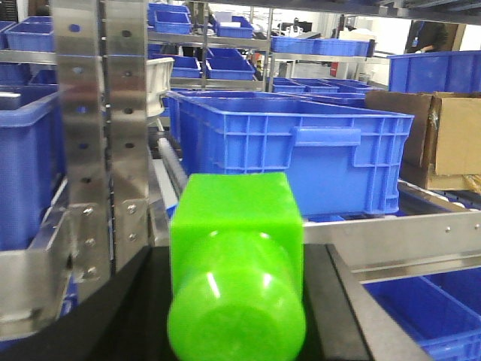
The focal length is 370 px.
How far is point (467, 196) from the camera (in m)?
0.73
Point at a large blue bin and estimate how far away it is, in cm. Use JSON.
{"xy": [338, 153], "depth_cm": 58.4}
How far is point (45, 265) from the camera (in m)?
0.44
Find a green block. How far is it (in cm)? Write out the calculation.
Position in the image: (236, 229)
Opposite edges: (171, 266), (302, 266)
Apparent size = 302 - 171 = 131 px
Physical size: about 3.1 cm
Depth = focal length * physical size / apparent size = 370 * 3.1 / 131 = 8.8 cm
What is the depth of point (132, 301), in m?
0.09
